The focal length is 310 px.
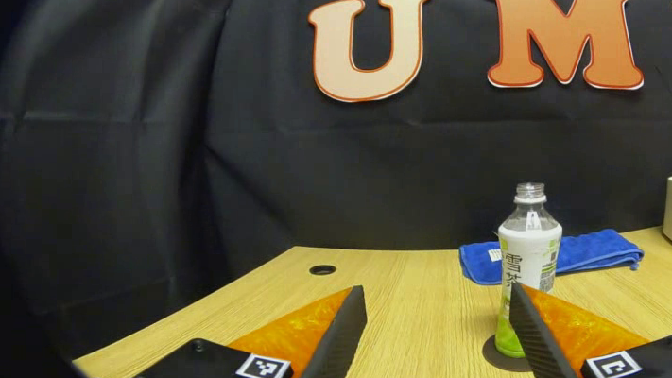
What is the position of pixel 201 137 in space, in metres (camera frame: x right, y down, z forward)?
(-0.353, -0.134, 0.716)

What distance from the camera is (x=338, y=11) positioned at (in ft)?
1.877

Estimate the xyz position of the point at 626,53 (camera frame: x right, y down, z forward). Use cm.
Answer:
(55.2, -30.8, 33.0)

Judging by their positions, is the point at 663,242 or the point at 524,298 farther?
the point at 663,242

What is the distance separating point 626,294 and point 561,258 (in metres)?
0.159

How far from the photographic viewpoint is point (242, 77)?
685mm

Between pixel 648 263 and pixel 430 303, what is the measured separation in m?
0.382

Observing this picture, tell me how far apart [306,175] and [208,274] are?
39.6cm

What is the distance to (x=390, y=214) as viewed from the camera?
0.601 metres

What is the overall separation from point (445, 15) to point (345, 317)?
0.611 meters

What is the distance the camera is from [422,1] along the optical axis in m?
0.492

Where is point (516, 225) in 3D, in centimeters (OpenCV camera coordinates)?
(13.9, 3.6, 20.6)

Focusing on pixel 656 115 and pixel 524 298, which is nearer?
pixel 524 298

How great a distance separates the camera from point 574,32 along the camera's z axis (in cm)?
36.9

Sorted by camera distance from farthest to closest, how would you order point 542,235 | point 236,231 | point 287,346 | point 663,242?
point 236,231
point 663,242
point 542,235
point 287,346

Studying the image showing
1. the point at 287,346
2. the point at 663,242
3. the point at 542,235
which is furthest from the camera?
the point at 663,242

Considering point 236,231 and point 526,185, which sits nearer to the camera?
point 526,185

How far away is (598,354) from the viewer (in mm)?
55

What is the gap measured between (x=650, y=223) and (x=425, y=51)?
670 mm

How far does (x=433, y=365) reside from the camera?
250mm

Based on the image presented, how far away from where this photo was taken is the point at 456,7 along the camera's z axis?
18.34 inches

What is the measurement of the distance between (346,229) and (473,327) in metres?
0.381

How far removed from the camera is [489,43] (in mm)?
453
